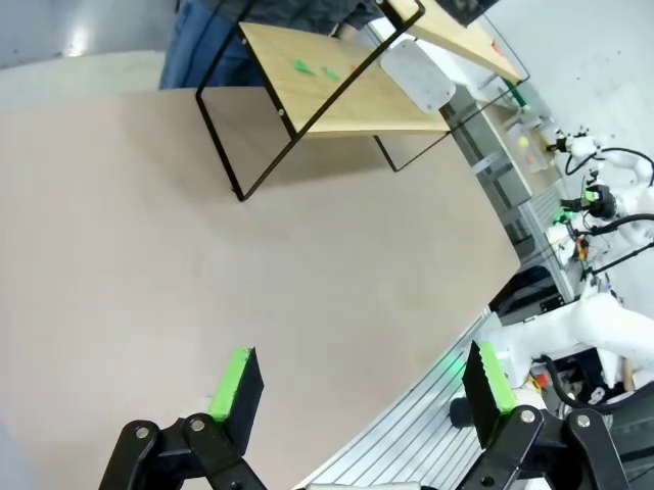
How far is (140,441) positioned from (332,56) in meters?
0.572

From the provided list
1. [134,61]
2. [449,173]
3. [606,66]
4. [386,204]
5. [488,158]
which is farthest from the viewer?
[606,66]

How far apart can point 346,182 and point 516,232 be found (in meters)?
2.461

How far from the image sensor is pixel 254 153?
1.887 feet

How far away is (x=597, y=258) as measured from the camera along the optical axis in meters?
2.136

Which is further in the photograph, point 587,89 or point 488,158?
point 587,89

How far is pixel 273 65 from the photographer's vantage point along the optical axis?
0.431m

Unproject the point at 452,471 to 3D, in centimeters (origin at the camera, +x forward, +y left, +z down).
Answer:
(73.5, -29.3, 52.1)

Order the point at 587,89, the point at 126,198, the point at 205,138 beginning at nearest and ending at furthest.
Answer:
1. the point at 126,198
2. the point at 205,138
3. the point at 587,89

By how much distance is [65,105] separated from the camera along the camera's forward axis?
1.314 feet

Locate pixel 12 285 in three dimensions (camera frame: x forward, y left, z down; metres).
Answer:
(0.297, 0.343, 0.038)

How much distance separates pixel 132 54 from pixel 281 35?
1.523 m

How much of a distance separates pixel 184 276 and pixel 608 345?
2.823 feet

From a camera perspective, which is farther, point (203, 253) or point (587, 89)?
point (587, 89)

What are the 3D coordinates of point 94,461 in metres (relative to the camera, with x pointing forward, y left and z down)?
(0.284, 0.242, 0.219)

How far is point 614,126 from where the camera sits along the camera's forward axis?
240.8 centimetres

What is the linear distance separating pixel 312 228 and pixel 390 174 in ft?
0.922

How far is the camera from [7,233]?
30.9 centimetres

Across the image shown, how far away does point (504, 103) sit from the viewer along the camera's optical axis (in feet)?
6.998

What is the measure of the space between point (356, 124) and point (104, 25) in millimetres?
1859

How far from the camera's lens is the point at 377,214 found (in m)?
0.695

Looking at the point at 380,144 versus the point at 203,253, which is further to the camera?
the point at 380,144

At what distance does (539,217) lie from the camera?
1837mm
